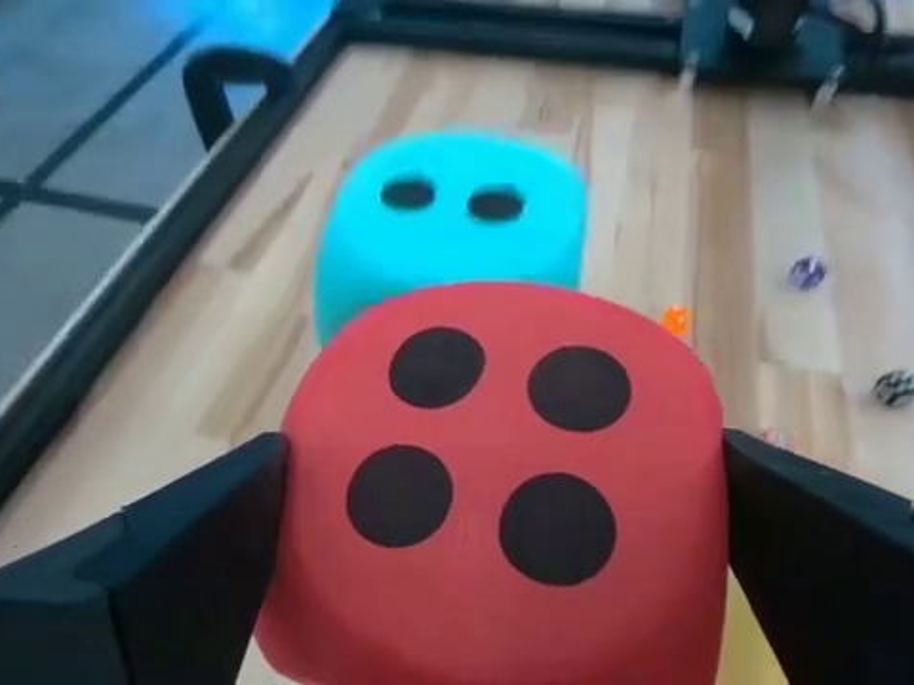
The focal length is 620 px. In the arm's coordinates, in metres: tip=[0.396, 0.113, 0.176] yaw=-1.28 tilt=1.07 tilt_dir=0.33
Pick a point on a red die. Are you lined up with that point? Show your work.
Red die: at (501, 478)
Where the gripper would land if lowered vertically: (504, 455)
Error right in the image ≈ -0.001 m
Error up in the image ≈ -0.011 m
Image right, in the arm's axes = (cos(yaw), sin(yaw)) = (cos(-1.28), sin(-1.28)) = (0.287, -0.958)
Image up, in the arm's axes = (-sin(yaw), cos(yaw)) = (0.958, 0.287)
Move = error right × image right + error up × image up = -0.001 × (0.287, -0.958) + (-0.011) × (0.958, 0.287) = (-0.011, -0.002) m
Target = tip + move = (0.396, 0.113) + (-0.011, -0.002) = (0.385, 0.111) m
Length of the move = √((-0.011)² + (-0.002)²) = 0.011 m
Lined up (within 0.02 m)? 0.011 < 0.02, so yes
